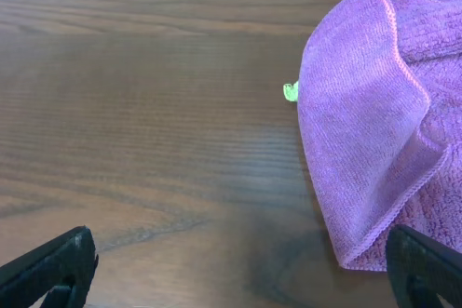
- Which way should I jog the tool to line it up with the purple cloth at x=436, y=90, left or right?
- right
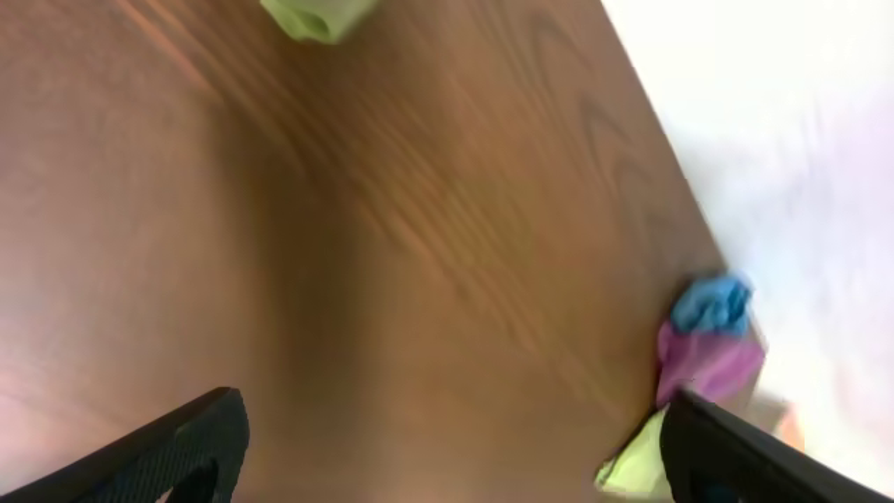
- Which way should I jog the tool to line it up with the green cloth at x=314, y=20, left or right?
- left
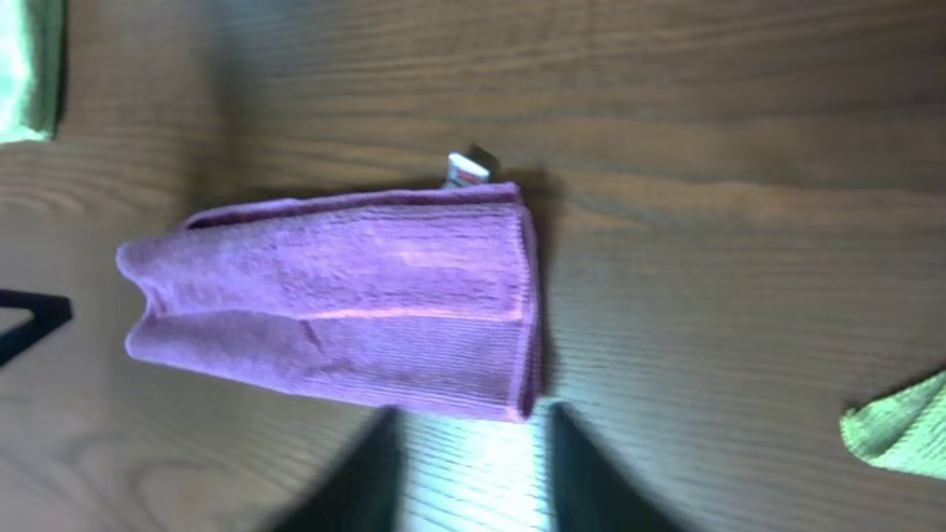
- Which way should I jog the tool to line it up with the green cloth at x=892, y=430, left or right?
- right
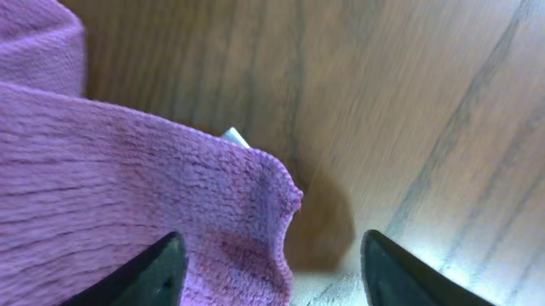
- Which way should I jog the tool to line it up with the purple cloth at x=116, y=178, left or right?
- left
